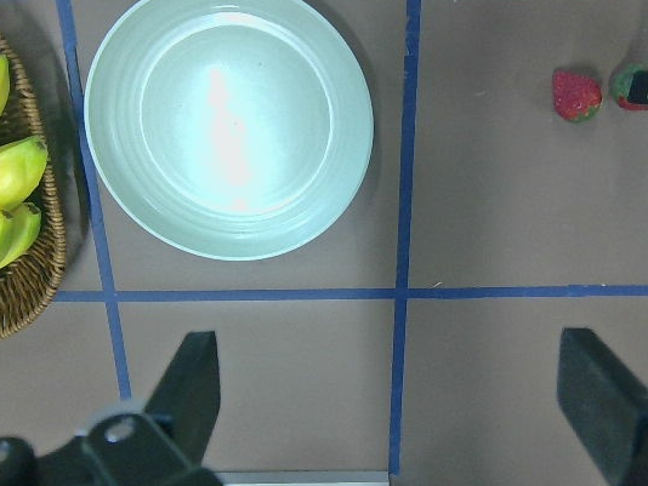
What move do the gripper fingers need, in their own frame, to reach the pale mint plate @ (228, 108)? A rough figure will do. 101 millimetres to the left, 54 millimetres up and 259 millimetres forward.
What advance is still needed to bring the fingertips level with the strawberry @ (575, 92)? A rough figure will do. About 249 millimetres.
In the left-right direction, how far is the strawberry @ (575, 92) from the fingers? A rough figure will do. 138 millimetres to the right.
